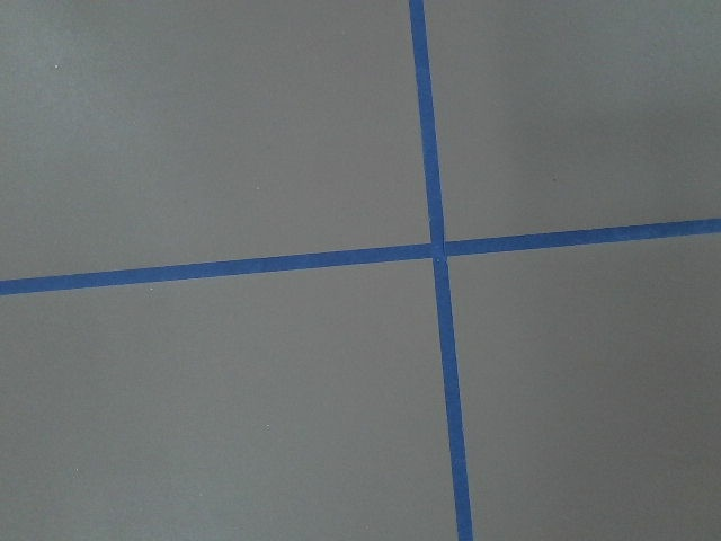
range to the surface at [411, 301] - 0.361 m
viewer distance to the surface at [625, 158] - 0.358 m
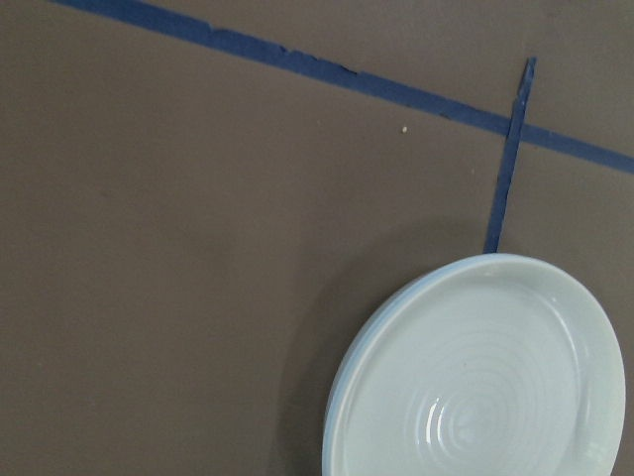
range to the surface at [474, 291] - 0.240 m
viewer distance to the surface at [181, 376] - 0.207 m
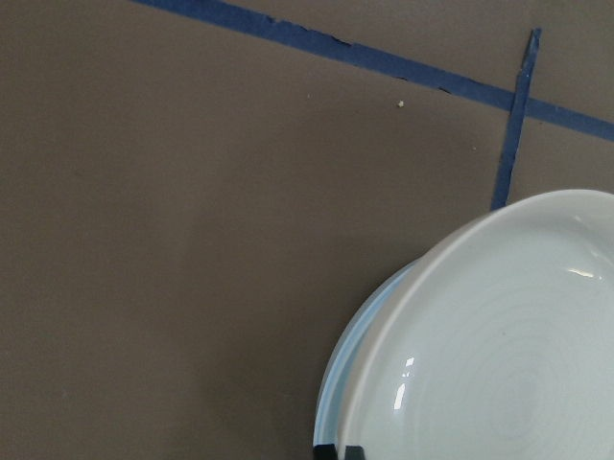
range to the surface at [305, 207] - 0.199 m
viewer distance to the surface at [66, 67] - 0.164 m
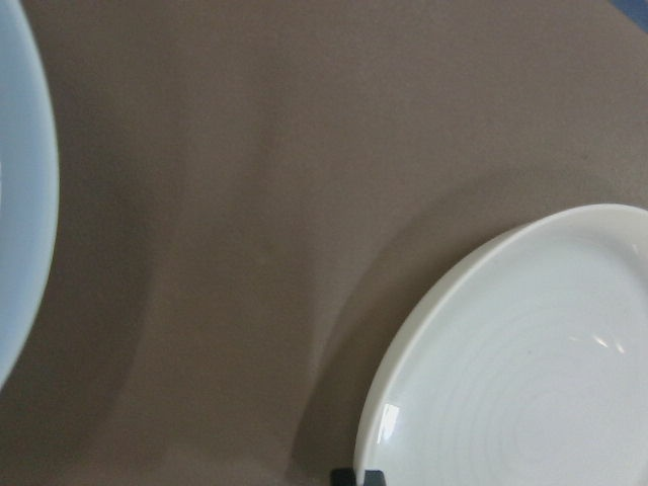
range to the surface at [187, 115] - 0.135 m
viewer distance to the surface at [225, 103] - 0.139 m
